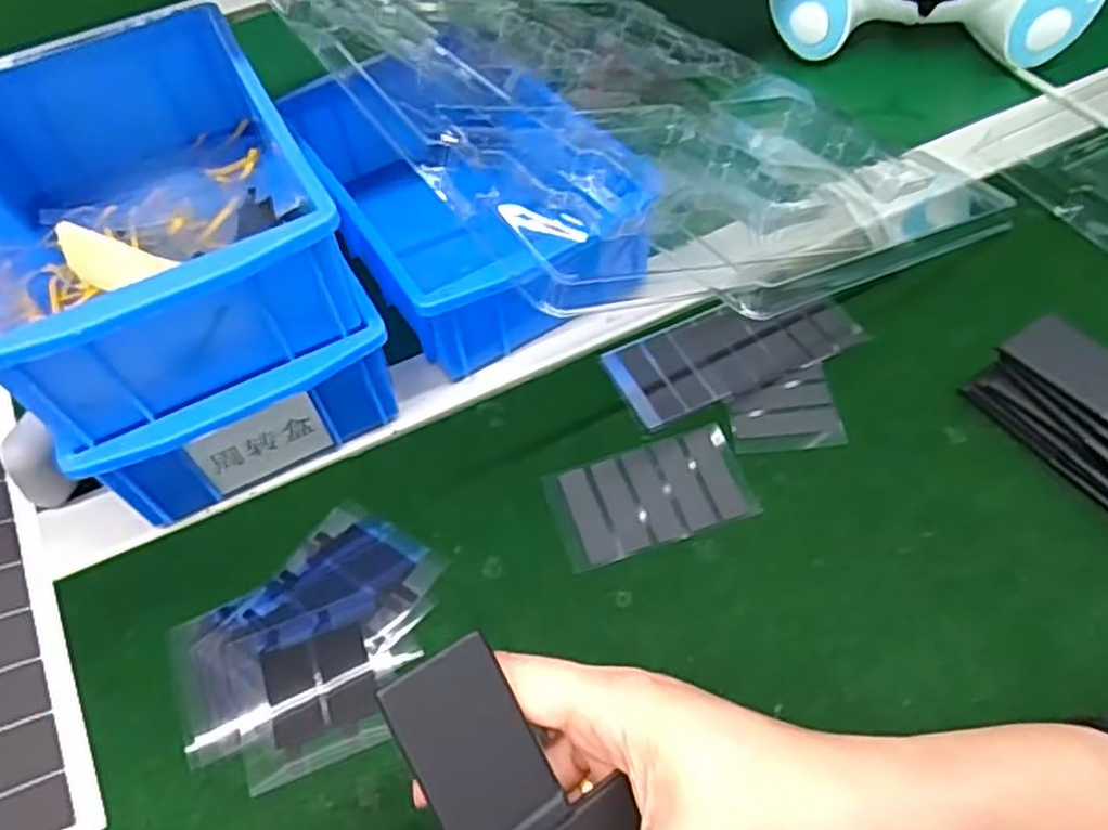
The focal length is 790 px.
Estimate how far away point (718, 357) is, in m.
0.390
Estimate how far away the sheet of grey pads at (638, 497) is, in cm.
34.9
